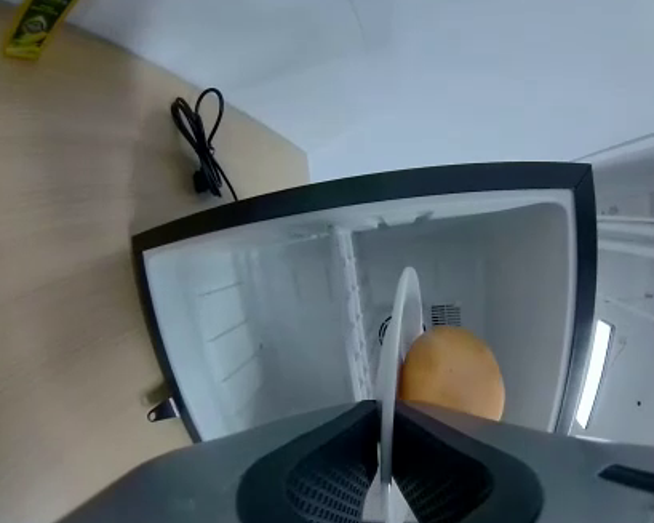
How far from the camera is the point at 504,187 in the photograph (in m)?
0.137

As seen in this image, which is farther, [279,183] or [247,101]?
[279,183]

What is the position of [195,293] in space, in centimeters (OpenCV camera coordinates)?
(-16.5, 3.7, 29.1)

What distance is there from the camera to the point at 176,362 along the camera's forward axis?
0.252 meters

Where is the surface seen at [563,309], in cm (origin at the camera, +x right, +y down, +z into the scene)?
(17.8, 3.4, 12.8)

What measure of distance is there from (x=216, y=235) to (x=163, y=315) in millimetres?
123

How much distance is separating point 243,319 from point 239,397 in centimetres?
11.9

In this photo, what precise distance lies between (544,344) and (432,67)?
51.0cm

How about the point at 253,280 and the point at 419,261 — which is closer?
the point at 419,261

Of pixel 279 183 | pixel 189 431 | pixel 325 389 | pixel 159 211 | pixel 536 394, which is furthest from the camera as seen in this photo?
pixel 279 183

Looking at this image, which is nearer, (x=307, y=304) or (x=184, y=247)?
(x=184, y=247)

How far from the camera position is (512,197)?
0.449 ft

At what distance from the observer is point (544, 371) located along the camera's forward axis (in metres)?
0.146

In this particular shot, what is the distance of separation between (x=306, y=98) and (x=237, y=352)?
51.5 cm

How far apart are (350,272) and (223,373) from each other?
8.95 inches

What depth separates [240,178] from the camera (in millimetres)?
482

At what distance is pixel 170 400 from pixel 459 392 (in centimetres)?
32.8

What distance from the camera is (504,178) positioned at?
13.6 centimetres

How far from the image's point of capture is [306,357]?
40.6 cm

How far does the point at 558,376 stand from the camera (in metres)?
0.127

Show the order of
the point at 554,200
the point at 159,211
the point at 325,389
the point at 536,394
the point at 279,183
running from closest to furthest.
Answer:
the point at 554,200
the point at 536,394
the point at 159,211
the point at 325,389
the point at 279,183

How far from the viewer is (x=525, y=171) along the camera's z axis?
130 millimetres

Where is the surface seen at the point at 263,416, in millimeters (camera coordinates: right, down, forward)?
(-115, 252, 356)
